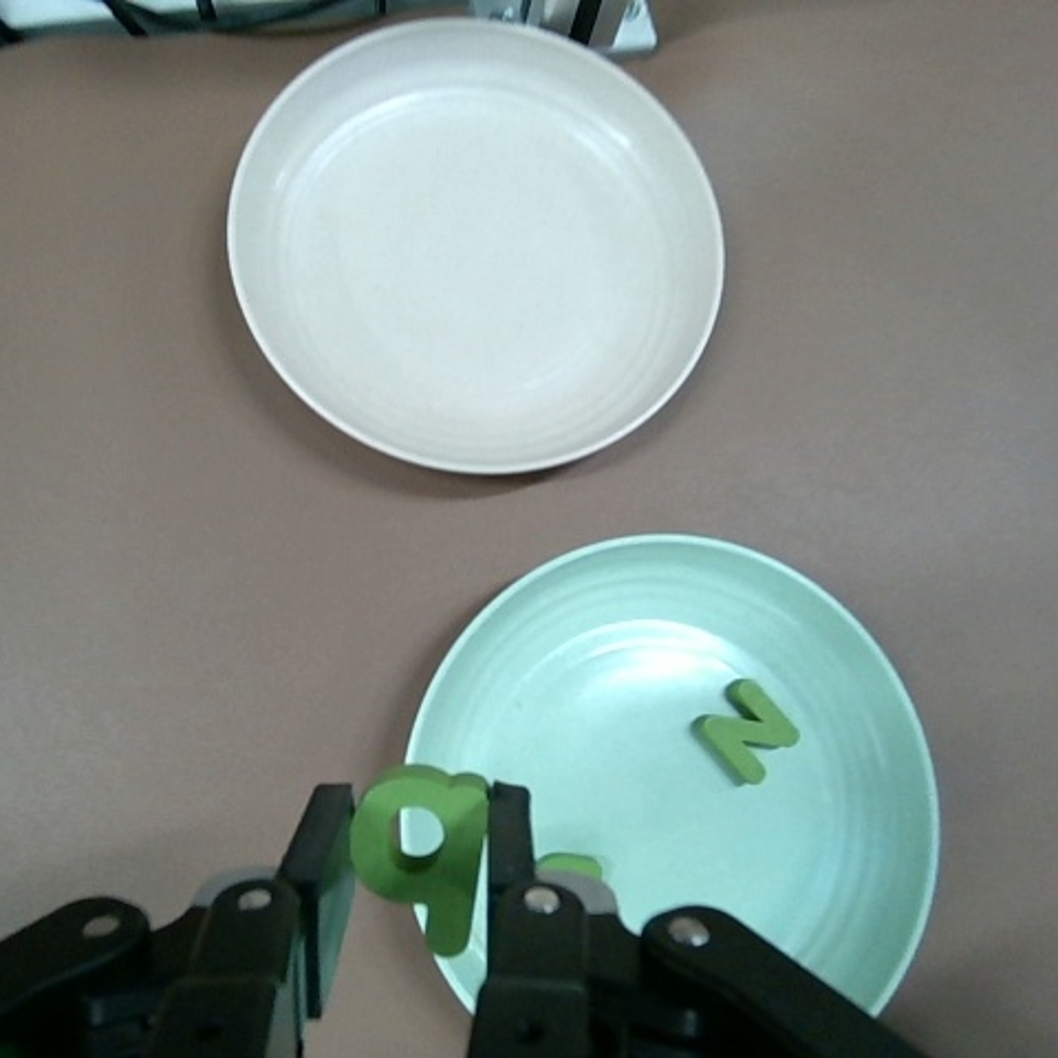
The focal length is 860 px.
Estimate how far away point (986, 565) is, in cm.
36.3
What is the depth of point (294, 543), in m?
0.333
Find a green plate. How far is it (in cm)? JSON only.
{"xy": [569, 693], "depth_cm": 32.8}
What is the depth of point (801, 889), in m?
0.322
